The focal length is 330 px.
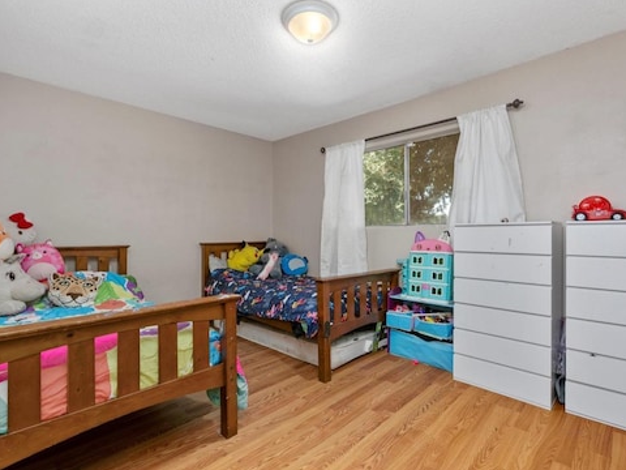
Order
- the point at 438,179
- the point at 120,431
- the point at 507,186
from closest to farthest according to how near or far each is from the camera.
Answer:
1. the point at 120,431
2. the point at 507,186
3. the point at 438,179

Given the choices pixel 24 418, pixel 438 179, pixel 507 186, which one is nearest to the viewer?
pixel 24 418

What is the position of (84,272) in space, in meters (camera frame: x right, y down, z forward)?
(-1.74, 0.28, 2.49)

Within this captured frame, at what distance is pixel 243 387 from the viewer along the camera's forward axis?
173cm

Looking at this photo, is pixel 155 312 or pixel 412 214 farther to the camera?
pixel 412 214

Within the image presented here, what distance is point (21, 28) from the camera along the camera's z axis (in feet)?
6.34

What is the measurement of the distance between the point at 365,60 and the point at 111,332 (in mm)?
2237

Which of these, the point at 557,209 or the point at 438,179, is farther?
the point at 438,179

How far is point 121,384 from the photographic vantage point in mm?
1350

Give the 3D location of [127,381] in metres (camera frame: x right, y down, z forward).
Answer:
(-0.77, 0.61, 1.36)

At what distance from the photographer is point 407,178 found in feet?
10.3

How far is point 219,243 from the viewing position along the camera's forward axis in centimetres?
371

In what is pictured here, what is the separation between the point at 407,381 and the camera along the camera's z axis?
2.25 metres

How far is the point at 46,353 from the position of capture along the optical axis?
4.10 feet

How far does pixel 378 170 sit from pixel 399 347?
1.71m

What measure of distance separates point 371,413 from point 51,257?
7.85ft

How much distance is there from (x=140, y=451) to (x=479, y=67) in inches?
124

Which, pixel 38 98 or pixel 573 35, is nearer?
pixel 573 35

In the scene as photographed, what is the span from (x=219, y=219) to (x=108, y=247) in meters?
1.16

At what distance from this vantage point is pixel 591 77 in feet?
7.00

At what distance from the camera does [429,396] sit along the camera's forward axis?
206cm

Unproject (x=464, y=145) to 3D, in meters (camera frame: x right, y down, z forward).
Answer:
(1.21, -0.71, 2.62)

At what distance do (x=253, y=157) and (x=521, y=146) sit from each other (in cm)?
284
